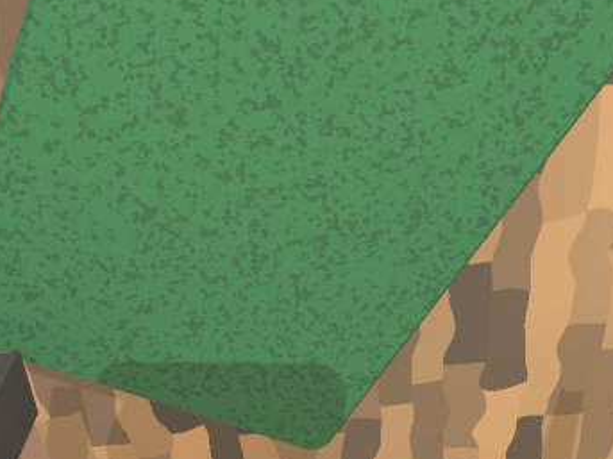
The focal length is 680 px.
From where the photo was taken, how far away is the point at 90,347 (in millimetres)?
110

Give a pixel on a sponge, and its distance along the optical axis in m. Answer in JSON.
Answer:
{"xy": [304, 91], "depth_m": 0.089}

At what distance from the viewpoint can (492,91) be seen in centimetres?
9.1

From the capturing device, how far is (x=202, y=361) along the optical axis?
0.11 m

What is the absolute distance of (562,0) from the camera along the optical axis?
8.5 centimetres

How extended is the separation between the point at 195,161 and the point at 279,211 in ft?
0.05

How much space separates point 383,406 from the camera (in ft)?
0.54

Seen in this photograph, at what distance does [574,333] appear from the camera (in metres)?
0.15

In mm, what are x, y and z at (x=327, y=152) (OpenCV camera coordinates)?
(3, -11, 94)

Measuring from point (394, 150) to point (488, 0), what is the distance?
0.88 inches

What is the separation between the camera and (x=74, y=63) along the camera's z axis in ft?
0.28

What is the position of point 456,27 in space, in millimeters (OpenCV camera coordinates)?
(19, -25, 86)

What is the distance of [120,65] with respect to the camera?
86mm
